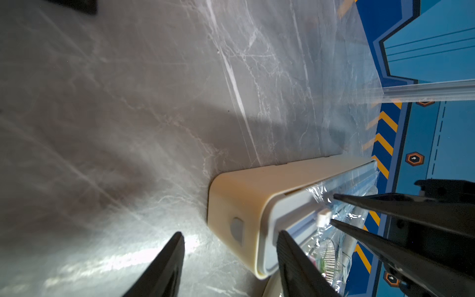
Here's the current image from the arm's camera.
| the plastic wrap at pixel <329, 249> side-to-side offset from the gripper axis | Right: 6.1 inches |
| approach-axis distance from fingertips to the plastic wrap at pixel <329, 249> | 4.1 inches |
